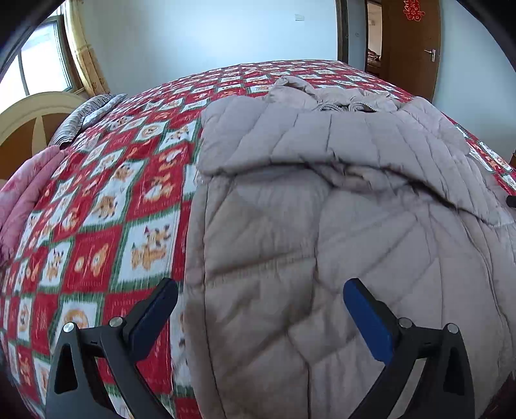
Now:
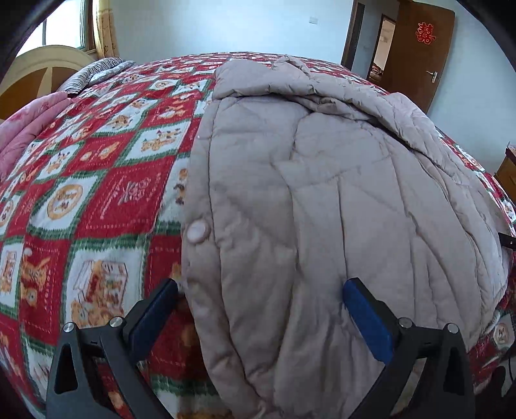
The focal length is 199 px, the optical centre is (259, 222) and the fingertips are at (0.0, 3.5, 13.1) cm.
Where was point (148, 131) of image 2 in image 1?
[135, 228]
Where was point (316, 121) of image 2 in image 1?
[342, 210]
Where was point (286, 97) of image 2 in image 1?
[295, 164]
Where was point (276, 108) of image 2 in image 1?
[285, 192]
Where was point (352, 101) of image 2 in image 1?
[391, 166]
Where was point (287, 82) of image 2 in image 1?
[296, 147]
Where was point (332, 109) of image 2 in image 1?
[364, 188]
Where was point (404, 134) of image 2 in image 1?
[451, 193]
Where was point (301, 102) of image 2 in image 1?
[317, 169]
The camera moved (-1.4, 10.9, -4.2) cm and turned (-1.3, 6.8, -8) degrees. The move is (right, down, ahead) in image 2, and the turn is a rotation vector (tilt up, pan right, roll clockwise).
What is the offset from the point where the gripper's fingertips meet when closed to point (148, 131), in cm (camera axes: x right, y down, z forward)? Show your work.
In image 1: (135, 228)
Lens distortion: too large to triangulate
Depth by eye ~ 22.6 cm
Right of the camera ~ -15.7 cm
Down from the camera ~ -12.7 cm
From the fingertips = (right, down, depth) - fingertips = (-15.7, -12.7, 22.6) - (0.0, 3.5, 13.1) = (-15.7, -16.2, 9.5) cm
Between the fingers? no
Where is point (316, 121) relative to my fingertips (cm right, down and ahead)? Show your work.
In image 1: (342, 210)
Lens distortion: too large to triangulate
Depth by eye ~ 19.2 cm
Right of the camera ~ 6.2 cm
Down from the camera ~ -11.0 cm
From the fingertips = (right, down, depth) - fingertips = (6.2, -11.0, 19.2) - (0.0, 3.5, 13.1) = (6.2, -14.5, 6.1) cm
Between the fingers? no
